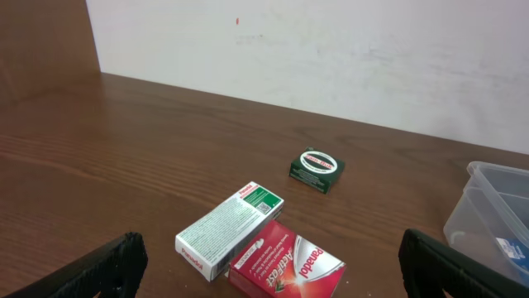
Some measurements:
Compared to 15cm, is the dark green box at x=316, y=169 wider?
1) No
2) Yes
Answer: 1
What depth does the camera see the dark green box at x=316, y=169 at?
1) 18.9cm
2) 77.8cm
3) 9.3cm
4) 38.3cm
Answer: 4
